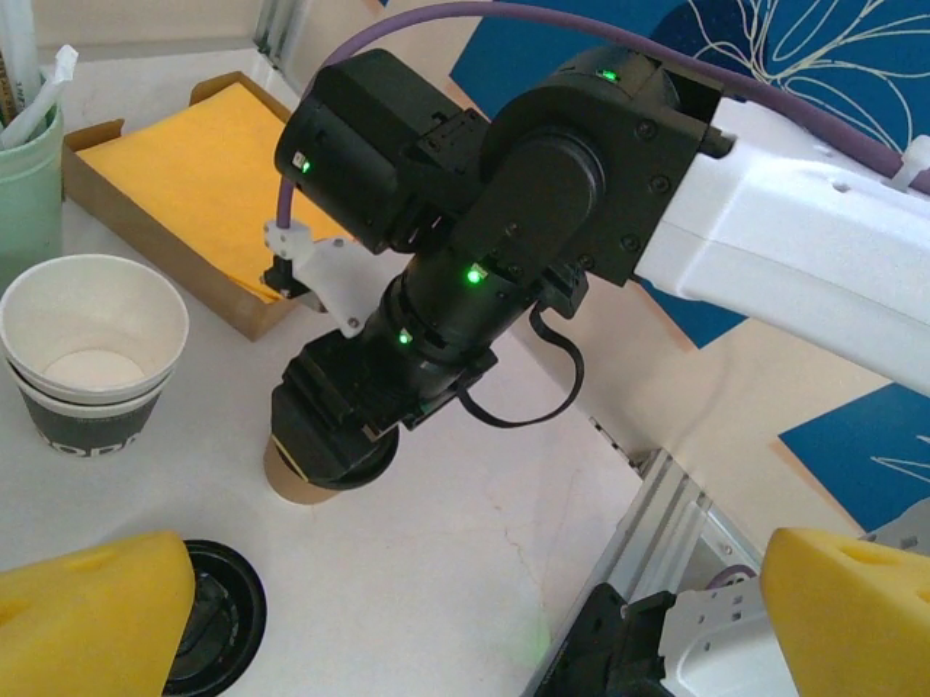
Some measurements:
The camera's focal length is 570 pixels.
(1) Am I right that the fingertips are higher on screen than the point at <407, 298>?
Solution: No.
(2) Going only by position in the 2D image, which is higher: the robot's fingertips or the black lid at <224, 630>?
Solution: The robot's fingertips are higher in the 2D image.
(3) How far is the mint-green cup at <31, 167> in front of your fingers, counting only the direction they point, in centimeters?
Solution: 26.5 cm in the pointing direction.
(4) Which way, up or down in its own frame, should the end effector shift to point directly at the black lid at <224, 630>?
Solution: In the end effector's frame, pointing straight at the black lid at <224, 630> requires the gripper to move down.
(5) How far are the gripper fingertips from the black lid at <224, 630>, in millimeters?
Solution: Estimated at 326 mm.
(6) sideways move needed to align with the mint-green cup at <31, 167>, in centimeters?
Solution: 25.2 cm left to line up with the mint-green cup at <31, 167>.
